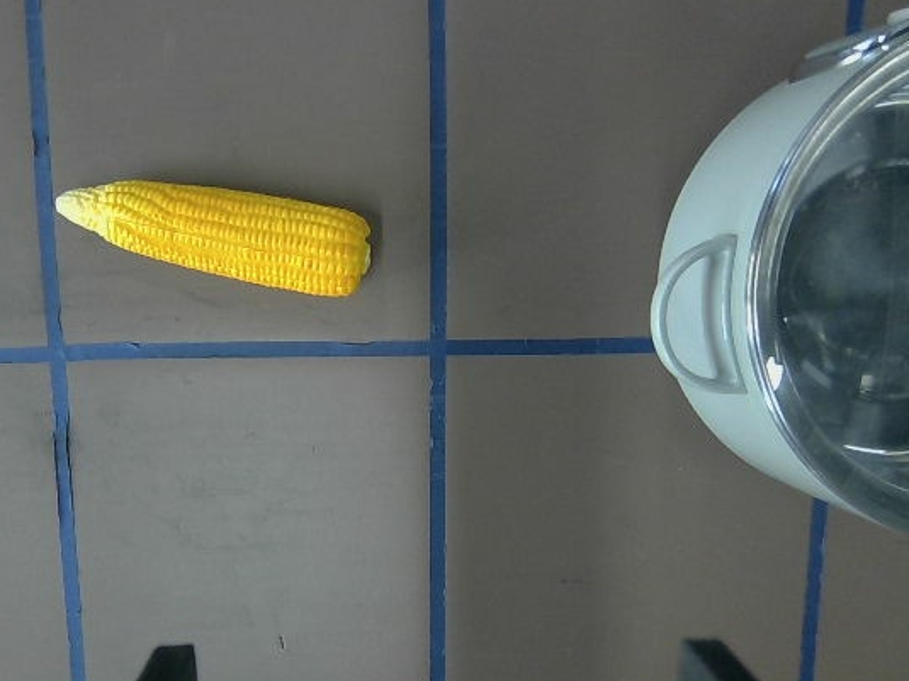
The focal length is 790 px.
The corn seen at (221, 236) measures 1.9 in across.
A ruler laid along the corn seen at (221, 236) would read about 7.3 in.
